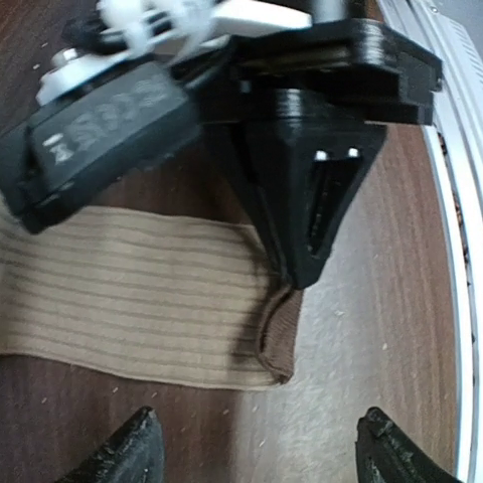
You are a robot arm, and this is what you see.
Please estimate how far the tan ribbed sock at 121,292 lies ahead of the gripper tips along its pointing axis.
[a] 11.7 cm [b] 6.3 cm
[b] 6.3 cm

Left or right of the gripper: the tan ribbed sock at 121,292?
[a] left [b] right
[a] left

